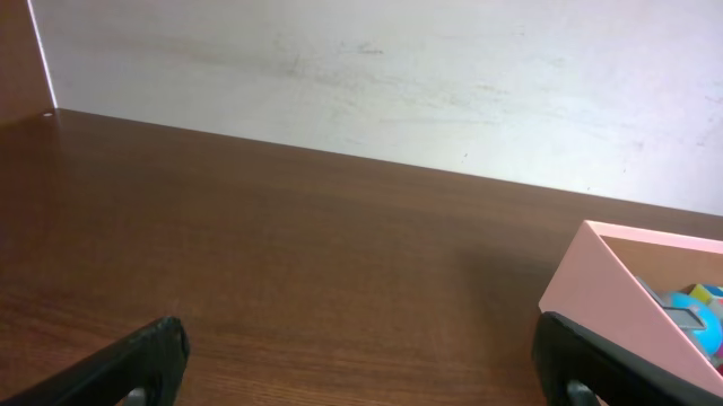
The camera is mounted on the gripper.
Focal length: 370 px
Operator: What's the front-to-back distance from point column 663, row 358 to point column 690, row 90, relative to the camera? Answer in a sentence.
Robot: Relative to the camera, point column 690, row 90 is deeper than point column 663, row 358 by 13 inches.
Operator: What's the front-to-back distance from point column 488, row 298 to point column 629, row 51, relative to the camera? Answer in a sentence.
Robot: Relative to the camera, point column 629, row 51 is deeper than point column 488, row 298 by 6 inches.
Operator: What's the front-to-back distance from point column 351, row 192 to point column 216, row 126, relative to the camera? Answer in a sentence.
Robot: Relative to the camera, point column 216, row 126 is deeper than point column 351, row 192 by 4 inches.
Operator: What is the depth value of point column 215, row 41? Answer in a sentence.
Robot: Seen from the camera, point column 215, row 41 lies at a depth of 22 inches.
